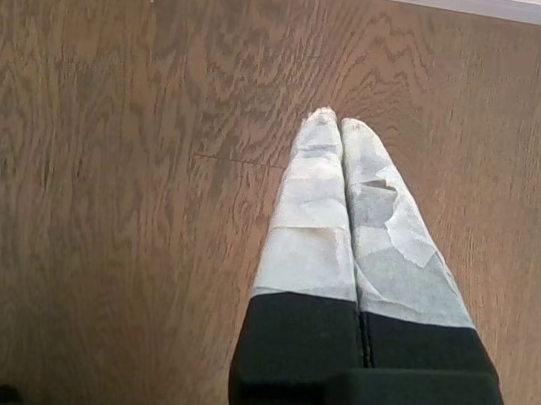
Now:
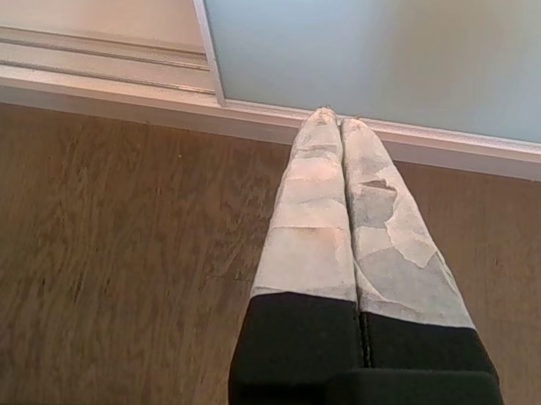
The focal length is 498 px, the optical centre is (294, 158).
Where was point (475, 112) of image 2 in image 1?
out of view
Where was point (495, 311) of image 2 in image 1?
[530, 198]
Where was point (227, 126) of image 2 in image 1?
out of view
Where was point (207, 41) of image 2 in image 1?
out of view
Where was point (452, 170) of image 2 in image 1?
[504, 22]
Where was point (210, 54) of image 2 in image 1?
out of view
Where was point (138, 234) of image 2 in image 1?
[110, 105]
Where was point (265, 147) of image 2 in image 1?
out of view
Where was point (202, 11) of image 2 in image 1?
out of view
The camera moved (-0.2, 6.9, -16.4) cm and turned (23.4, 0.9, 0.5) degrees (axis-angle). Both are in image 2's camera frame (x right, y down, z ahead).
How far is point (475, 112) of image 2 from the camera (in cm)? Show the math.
Match in image 1: out of view, so can't triangulate
Depth by eye: about 67.7 cm
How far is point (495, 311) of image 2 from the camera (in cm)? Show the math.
Match in image 1: (530, 198)
Lens distortion: small
With the camera's turn undone = (530, 198) rotated by (-23.4, -0.9, -0.5) degrees = (551, 419)
Parallax in y = 419 - 311 = 108 px
Pixels from centre = 419 - 158 = 261 px
Depth = (focal length * move down - pixels from centre * move ahead) / parallax = (498 * 6.9 - 261 * (-16.4)) / 108 = (3436.2 - (-4280.4)) / 108 = 7716.6 / 108 = 71.5 cm
